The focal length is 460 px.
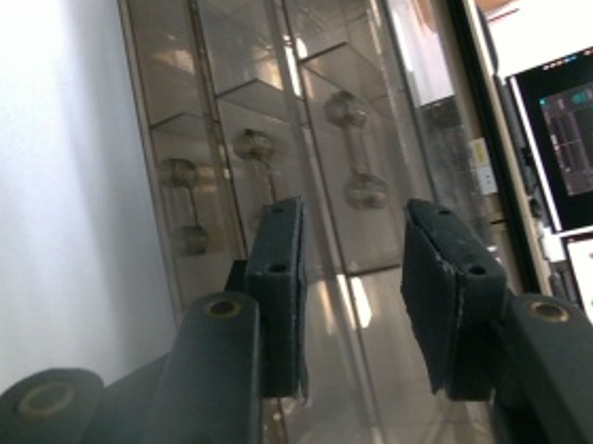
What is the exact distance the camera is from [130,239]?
167 millimetres

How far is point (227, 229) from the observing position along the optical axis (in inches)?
6.46

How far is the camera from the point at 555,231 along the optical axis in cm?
162.1

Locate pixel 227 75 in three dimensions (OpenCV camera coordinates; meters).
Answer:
(-0.025, -0.053, 0.165)

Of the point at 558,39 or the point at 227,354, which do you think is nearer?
the point at 227,354

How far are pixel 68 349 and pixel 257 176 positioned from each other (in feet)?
0.256

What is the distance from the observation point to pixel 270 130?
157mm

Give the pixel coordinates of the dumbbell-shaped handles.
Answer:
(350, 151)

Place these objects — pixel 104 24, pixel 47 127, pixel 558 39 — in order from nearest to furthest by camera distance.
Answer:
1. pixel 47 127
2. pixel 104 24
3. pixel 558 39

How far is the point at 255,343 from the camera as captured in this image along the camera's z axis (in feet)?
0.208

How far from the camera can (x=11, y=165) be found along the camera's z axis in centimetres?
13.7

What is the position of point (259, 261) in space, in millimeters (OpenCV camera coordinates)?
(-6, 7, 80)

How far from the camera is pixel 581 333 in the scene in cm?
6.3

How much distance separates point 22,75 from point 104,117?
3.0 centimetres

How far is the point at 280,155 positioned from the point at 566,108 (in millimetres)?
1741

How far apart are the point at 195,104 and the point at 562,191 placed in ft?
5.696

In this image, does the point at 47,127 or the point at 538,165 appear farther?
the point at 538,165

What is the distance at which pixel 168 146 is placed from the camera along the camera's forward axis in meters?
0.176
